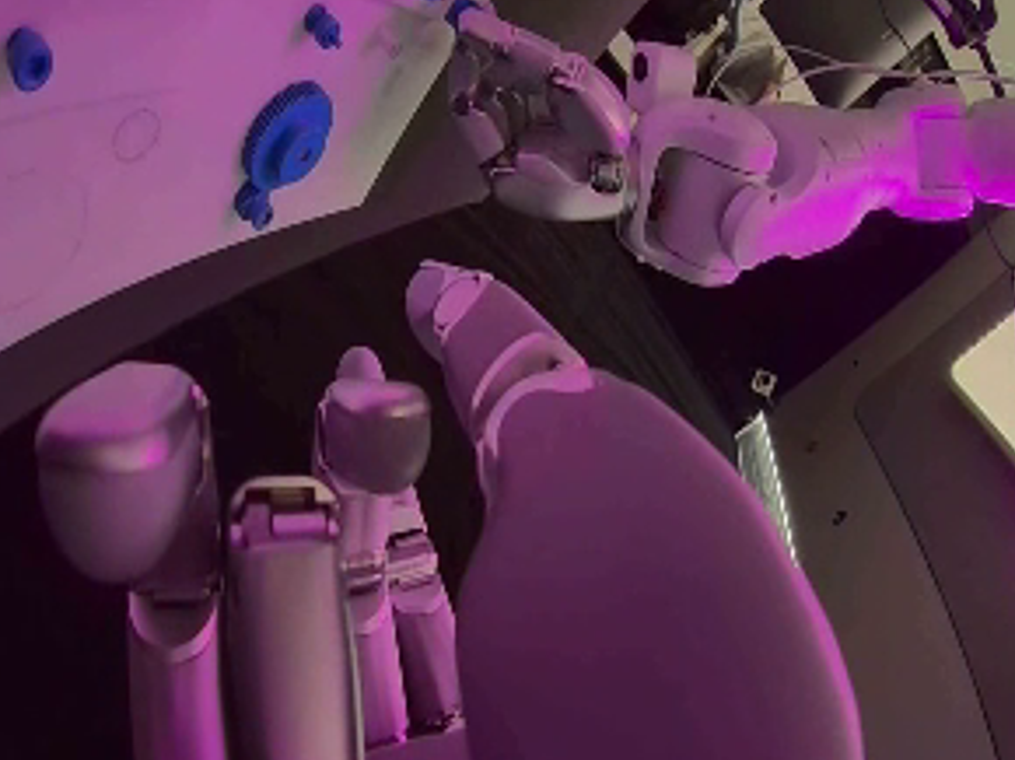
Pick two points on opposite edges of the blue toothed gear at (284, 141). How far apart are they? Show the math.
True size ~ 7.5 cm
Edge pixels: (235, 202), (323, 93)
Size in pixels = sqrt((323 - 235)**2 + (202 - 93)**2) = 140 px
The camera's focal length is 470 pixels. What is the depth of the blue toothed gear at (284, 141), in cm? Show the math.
Distance = focal length * true size / size in pixels = 470 * 7.5 / 140 = 25.2 cm
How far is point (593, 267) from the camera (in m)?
2.133
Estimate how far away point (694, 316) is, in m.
2.650
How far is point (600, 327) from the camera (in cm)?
190.2
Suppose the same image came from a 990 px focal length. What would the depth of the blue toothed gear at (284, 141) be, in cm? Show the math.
Distance = focal length * true size / size in pixels = 990 * 7.5 / 140 = 53.0 cm
